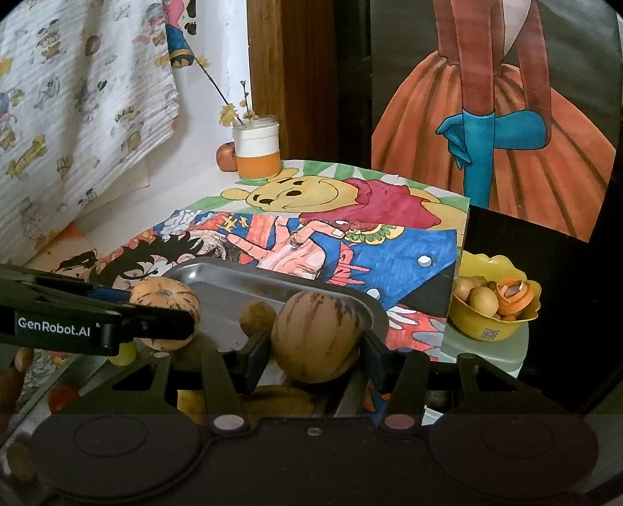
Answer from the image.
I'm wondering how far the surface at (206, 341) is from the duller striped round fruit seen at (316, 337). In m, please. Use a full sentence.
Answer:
As the crow flies, the duller striped round fruit seen at (316, 337) to the surface at (206, 341) is 0.113 m.
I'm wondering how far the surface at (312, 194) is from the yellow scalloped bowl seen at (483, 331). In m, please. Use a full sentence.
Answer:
As the crow flies, the yellow scalloped bowl seen at (483, 331) to the surface at (312, 194) is 0.378 m.
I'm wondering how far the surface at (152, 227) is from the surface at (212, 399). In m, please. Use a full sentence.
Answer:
As the crow flies, the surface at (212, 399) to the surface at (152, 227) is 0.367 m.
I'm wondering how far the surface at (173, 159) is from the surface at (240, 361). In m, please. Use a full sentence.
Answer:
As the crow flies, the surface at (240, 361) to the surface at (173, 159) is 0.501 m.
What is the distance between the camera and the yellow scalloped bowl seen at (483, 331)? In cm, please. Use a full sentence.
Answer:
In camera coordinates, the yellow scalloped bowl seen at (483, 331) has a depth of 45.1 cm.
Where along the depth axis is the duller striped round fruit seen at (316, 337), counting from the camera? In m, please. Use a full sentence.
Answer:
The camera sees the duller striped round fruit seen at (316, 337) at a depth of 0.121 m.
